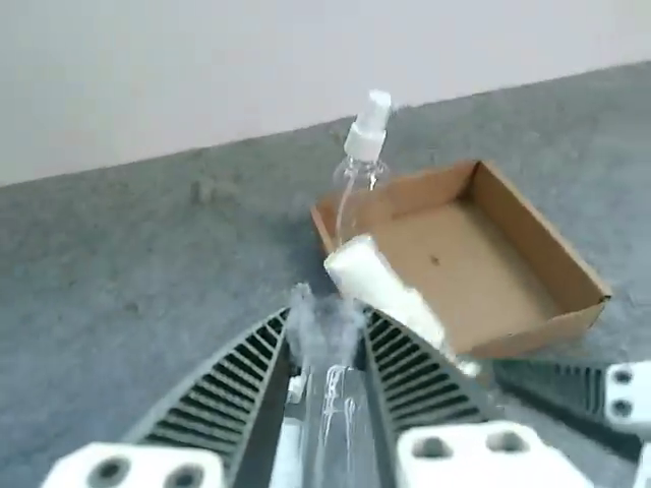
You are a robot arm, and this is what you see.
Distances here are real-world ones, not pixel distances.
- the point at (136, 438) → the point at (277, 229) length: 12.6 inches.
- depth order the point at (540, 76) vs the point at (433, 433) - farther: The point at (540, 76).
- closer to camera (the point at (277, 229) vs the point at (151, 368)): The point at (151, 368).
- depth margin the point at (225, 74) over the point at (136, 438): 14.2 inches.
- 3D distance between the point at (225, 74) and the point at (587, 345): 15.0 inches.
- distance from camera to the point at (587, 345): 12.0 inches.
